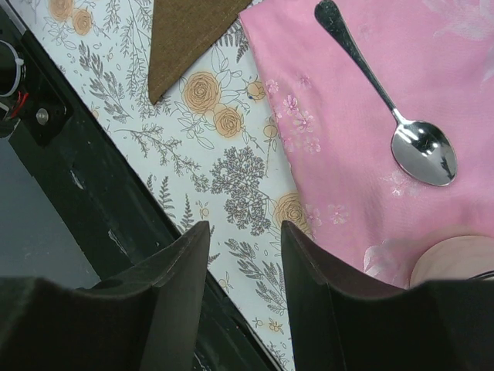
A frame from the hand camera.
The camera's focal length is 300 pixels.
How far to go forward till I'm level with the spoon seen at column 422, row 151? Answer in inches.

3 in

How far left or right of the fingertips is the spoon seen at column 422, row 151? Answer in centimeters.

13 cm to the right

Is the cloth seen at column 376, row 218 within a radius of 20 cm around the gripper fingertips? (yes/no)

yes

